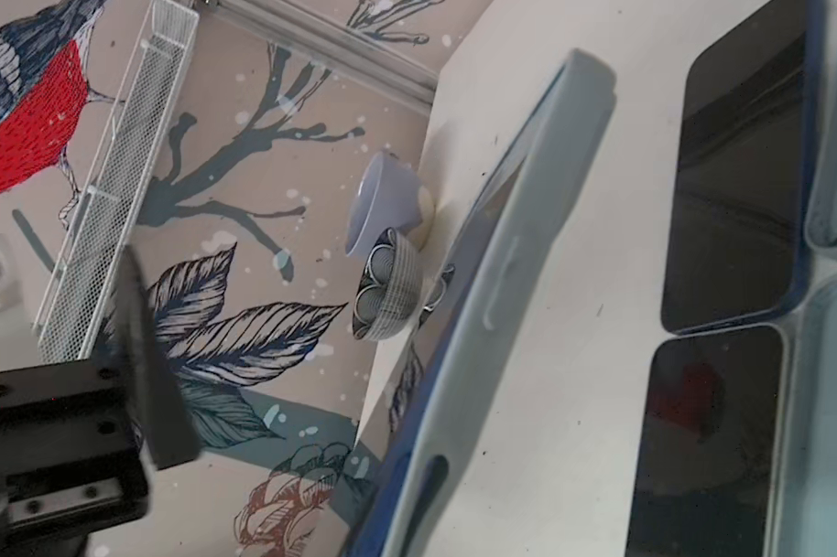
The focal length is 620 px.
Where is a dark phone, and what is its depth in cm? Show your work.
Pixel: (746, 158)
Opposite edges: (730, 323), (766, 5)
Span in the image = sqrt((766 - 730)^2 + (323 - 5)^2) = 320 px
Actual span ≈ 14.7 cm
Depth = focal length * actual span / span in the image = 620 * 14.7 / 320 = 28.5 cm
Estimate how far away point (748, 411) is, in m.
0.242
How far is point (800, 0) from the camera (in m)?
0.273
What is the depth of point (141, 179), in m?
0.712
